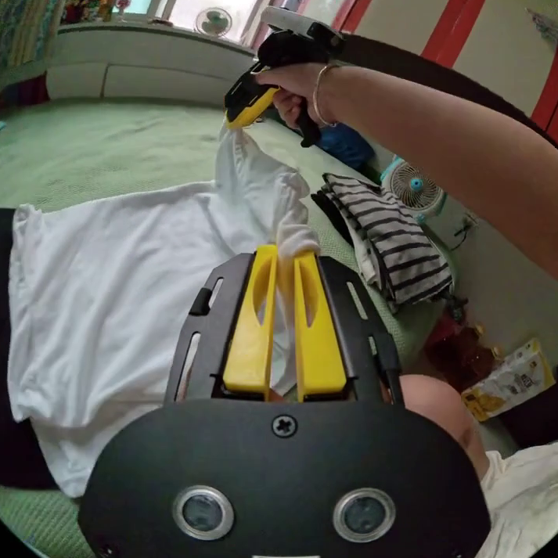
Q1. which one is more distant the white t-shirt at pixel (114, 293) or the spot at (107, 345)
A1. The white t-shirt at pixel (114, 293), it's more distant.

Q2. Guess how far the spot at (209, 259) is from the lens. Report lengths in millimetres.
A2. It's 378 mm away.

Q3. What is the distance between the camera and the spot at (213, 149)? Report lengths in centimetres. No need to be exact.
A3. That's 70 cm.

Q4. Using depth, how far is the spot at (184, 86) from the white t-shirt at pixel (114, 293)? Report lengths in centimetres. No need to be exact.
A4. approx 158 cm

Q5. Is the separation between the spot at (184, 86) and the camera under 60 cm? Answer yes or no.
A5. No.

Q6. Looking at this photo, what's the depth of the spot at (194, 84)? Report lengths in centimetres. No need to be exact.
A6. Somewhere near 108 cm.

